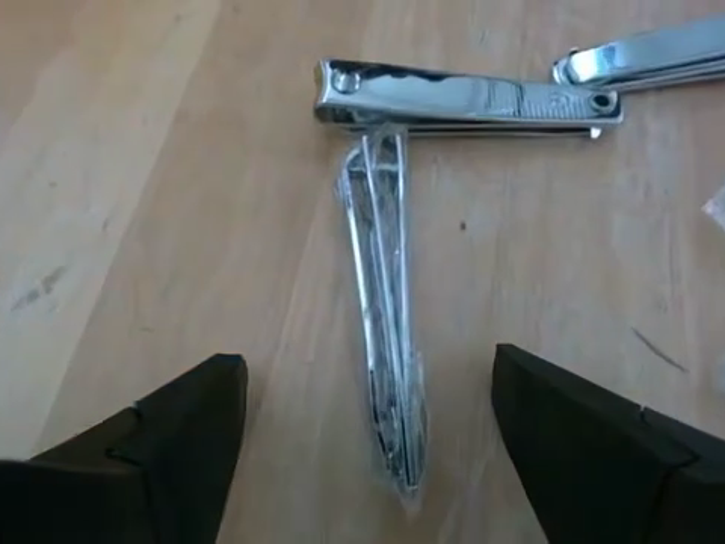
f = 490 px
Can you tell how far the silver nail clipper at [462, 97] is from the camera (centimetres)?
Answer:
about 12.9 cm
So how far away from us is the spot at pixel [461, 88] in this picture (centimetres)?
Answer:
about 13.0 cm
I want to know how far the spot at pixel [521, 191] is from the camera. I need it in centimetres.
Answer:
about 12.9 cm
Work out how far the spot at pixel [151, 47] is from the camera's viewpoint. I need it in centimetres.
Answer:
about 14.6 cm
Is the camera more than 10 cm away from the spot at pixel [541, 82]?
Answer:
yes
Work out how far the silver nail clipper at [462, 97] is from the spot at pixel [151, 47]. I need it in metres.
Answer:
about 0.095 m
